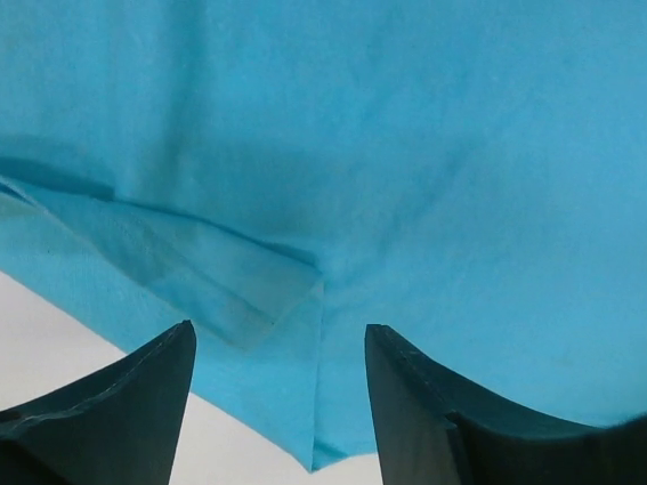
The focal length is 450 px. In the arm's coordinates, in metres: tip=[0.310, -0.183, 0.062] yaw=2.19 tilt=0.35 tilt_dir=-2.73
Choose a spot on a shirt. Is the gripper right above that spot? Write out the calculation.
Shirt: at (310, 377)
Going straight down, the gripper lands at: (279, 268)
Gap right in the picture ≈ 0.014 m
Gap up in the picture ≈ -0.063 m
Picture right, in the arm's axes = (cos(yaw), sin(yaw)) = (cos(2.19), sin(2.19)) = (-0.580, 0.814)
Picture up, in the arm's axes = (-sin(yaw), cos(yaw)) = (-0.814, -0.580)
Move = gap right × picture right + gap up × picture up = 0.014 × (-0.580, 0.814) + (-0.063) × (-0.814, -0.580) = (0.043, 0.048) m
Target = tip + move = (0.310, -0.183) + (0.043, 0.048) = (0.353, -0.135) m
Length of the move = √(0.043² + 0.048²) = 0.064 m
Lined up (within 0.02 m)? 0.064 ≥ 0.02, so no
